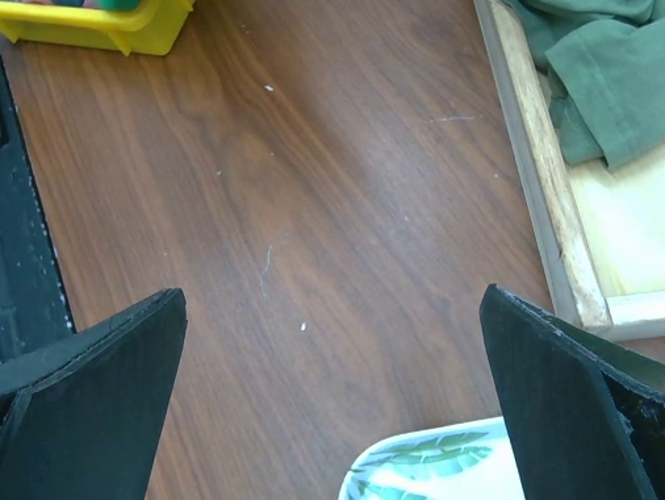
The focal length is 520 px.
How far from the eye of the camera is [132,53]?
1.644 ft

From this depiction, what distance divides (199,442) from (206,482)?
2.6cm

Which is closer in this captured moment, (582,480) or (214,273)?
(582,480)

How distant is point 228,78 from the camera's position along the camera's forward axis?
1.517ft

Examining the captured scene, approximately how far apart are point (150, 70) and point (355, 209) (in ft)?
0.845

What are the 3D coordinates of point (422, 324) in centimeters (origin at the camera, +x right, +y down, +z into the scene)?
(6.0, 5.0, 34.7)

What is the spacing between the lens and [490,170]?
1.228ft

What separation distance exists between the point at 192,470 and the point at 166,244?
0.170 m

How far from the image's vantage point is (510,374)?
0.125 meters

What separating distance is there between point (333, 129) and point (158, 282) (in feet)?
0.602

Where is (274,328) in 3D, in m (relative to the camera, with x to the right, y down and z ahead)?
(-0.041, 0.055, 0.369)

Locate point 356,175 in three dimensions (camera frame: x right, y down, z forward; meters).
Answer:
(0.019, -0.057, 0.398)

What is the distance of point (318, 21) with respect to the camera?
46.2 cm

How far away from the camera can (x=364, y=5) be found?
457mm

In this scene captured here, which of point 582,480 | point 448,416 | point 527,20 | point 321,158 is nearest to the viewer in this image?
point 582,480

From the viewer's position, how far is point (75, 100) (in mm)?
496

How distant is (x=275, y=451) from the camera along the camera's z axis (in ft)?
1.112

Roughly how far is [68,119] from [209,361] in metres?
0.287

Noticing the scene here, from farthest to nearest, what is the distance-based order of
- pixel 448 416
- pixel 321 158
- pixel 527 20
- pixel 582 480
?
1. pixel 321 158
2. pixel 527 20
3. pixel 448 416
4. pixel 582 480

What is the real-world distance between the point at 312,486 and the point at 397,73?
31.7 centimetres

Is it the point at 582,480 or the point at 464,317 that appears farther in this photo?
the point at 464,317

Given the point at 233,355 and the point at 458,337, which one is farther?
the point at 233,355

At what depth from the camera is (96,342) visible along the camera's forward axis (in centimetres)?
10.1
